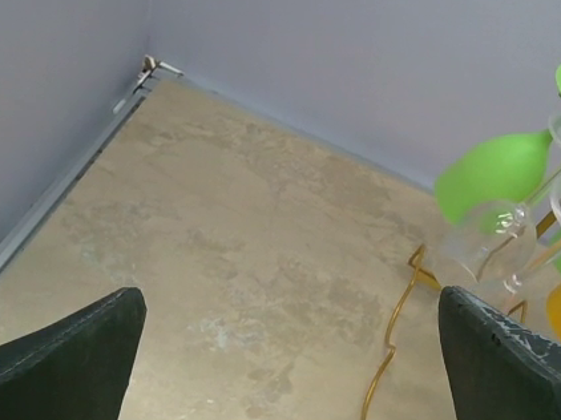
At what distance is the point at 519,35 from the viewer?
620mm

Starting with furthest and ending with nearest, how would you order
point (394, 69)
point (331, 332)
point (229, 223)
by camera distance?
1. point (394, 69)
2. point (229, 223)
3. point (331, 332)

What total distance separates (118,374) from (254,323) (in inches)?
17.69

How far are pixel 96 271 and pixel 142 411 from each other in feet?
0.511

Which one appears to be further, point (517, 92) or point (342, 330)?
point (517, 92)

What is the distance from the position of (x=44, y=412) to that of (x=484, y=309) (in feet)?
0.308

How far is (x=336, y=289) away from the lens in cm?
63.1

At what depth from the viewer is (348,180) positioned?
75.6 centimetres

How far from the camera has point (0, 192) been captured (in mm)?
545

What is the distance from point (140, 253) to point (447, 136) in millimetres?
462

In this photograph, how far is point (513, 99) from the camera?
2.231 ft

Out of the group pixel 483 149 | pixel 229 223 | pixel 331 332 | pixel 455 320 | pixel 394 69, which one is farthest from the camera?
pixel 394 69

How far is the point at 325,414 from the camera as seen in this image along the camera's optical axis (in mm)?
531

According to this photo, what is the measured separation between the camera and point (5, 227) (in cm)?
58.3

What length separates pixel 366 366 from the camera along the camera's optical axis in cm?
57.9

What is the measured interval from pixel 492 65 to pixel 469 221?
308 millimetres

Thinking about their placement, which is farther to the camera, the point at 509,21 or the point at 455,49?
the point at 455,49

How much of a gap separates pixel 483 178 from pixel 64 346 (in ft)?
1.429

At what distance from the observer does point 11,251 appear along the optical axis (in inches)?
21.79

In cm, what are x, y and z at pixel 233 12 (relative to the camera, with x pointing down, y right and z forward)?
(-27.0, -6.3, 71.2)

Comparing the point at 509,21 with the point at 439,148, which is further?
the point at 439,148

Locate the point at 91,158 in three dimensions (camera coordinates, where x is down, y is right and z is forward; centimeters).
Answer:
(-6.3, -23.1, 65.1)

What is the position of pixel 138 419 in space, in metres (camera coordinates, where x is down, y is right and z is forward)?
(0.192, -0.129, 0.482)
